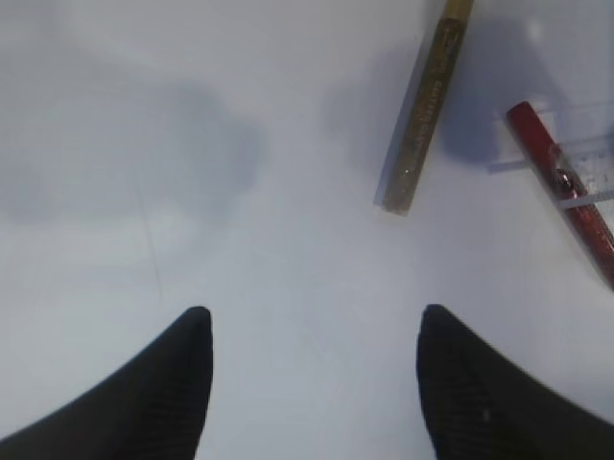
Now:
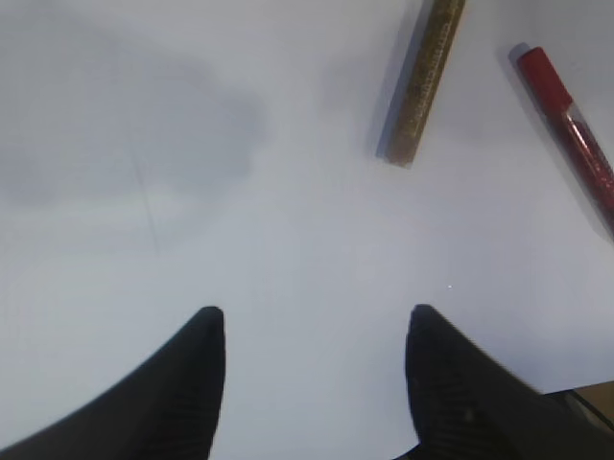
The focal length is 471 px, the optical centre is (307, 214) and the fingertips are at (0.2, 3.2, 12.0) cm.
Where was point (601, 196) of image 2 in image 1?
[592, 242]
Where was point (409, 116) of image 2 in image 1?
[404, 167]
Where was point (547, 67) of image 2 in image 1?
[535, 121]
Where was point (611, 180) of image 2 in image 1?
[601, 227]
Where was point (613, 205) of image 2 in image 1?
[604, 250]
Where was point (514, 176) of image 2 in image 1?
[509, 226]
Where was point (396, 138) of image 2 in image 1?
[393, 187]
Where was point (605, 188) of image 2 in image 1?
[596, 234]
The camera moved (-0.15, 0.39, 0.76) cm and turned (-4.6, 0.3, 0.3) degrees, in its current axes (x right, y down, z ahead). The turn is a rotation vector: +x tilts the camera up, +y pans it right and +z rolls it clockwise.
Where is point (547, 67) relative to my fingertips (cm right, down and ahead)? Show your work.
Match in image 1: (535, 121)
Lens distortion: small
Without the rotation = (535, 121) rotated by (4.6, -0.3, -0.3) degrees = (536, 80)
Disparity in y = 80 - 67 = 13 px
Pixels from centre = 80 - 214 = -134 px
Depth = (focal length × move down - pixels from centre × move ahead) / disparity = (471 × 0.39 - (-134) × 0.76) / 13 = (183.69 - (-101.84)) / 13 = 285.53 / 13 = 22.0 cm
Right of the camera = (x - centre x) × depth / focal length = (547 - 307) × 22.0 / 471 = 11.2 cm
Down from the camera = (y - centre y) × depth / focal length = (67 - 214) × 22.0 / 471 = -6.9 cm
From the fingertips = (right, down, depth) - fingertips = (11.2, -6.9, 22.0) - (0.2, 3.2, 12.0) = (11.0, -10.1, 10.0) cm
Between the fingers? no
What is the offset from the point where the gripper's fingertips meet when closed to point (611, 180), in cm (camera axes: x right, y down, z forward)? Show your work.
Match in image 1: (601, 227)
Lens distortion: small, but the point shifts too little to triangulate reliably
Depth by eye ≈ 24.4 cm
Right of the camera ≈ 15.6 cm
Down from the camera ≈ -1.7 cm
From the fingertips = (right, down, depth) - fingertips = (15.6, -1.7, 24.4) - (0.2, 3.2, 12.0) = (15.4, -4.9, 12.4) cm
Between the fingers? no
